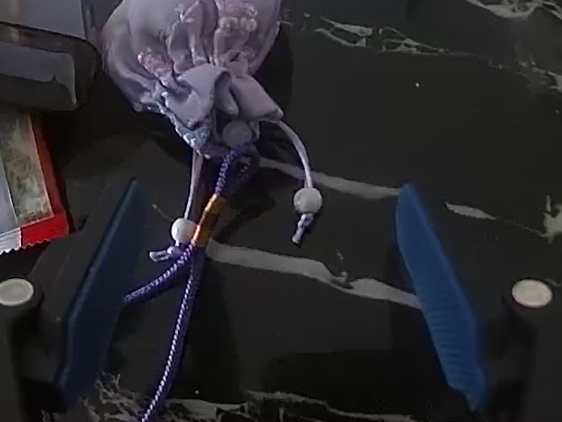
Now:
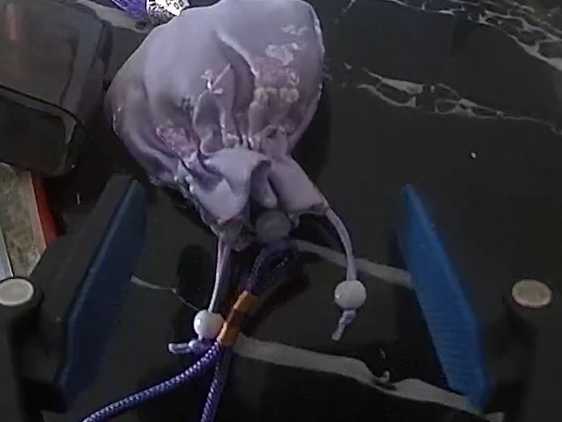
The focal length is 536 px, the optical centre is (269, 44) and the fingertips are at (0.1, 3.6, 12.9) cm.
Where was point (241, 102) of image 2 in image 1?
[208, 30]
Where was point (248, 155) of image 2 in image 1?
[213, 69]
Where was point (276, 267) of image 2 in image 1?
[240, 170]
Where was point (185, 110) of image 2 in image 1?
[161, 39]
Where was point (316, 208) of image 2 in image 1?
[272, 116]
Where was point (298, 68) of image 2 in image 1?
[256, 3]
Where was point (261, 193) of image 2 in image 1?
[224, 102]
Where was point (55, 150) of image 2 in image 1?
[61, 88]
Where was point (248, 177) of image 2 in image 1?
[212, 86]
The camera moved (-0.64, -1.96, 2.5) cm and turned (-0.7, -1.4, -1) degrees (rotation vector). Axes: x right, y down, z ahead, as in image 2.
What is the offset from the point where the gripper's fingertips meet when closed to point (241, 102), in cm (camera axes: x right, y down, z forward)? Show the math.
Same point in image 1: (208, 30)
Lens distortion: small
With the camera's turn undone = (208, 30) rotated by (0.7, 1.4, 1) degrees = (222, 23)
Disparity in y = 23 - 102 = -79 px
Pixels from centre = 23 - 44 = -21 px
Depth = (focal length × move down - pixels from centre × move ahead) / disparity = (536 × (-1.96) - (-21) × 2.5) / (-79) = (-1050.56 - (-52.5)) / (-79) = -998.06 / (-79) = 12.6 cm
Right of the camera = (x - centre x) × depth / focal length = (241 - 269) × 12.6 / 536 = -0.7 cm
Down from the camera = (y - centre y) × depth / focal length = (102 - 44) × 12.6 / 536 = 1.4 cm
From the fingertips = (right, down, depth) - fingertips = (-0.7, 1.4, 12.6) - (0.1, 3.6, 12.9) = (-0.8, -2.2, -0.3) cm
Is that point where the fingertips would close? no
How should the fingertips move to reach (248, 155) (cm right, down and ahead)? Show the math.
Same point in image 1: (213, 69)
Lens distortion: small
With the camera's turn undone = (213, 69) rotated by (0.7, 1.4, 1) degrees = (226, 62)
Disparity in y = 62 - 155 = -93 px
Pixels from centre = 62 - 44 = 18 px
Depth = (focal length × move down - pixels from centre × move ahead) / disparity = (536 × (-1.96) - 18 × 2.5) / (-93) = (-1050.56 - 45) / (-93) = -1095.56 / (-93) = 11.8 cm
Right of the camera = (x - centre x) × depth / focal length = (248 - 269) × 11.8 / 536 = -0.5 cm
Down from the camera = (y - centre y) × depth / focal length = (155 - 44) × 11.8 / 536 = 2.4 cm
From the fingertips = (right, down, depth) - fingertips = (-0.5, 2.4, 11.8) - (0.1, 3.6, 12.9) = (-0.6, -1.2, -1.1) cm
Is that point where the fingertips would close? maybe
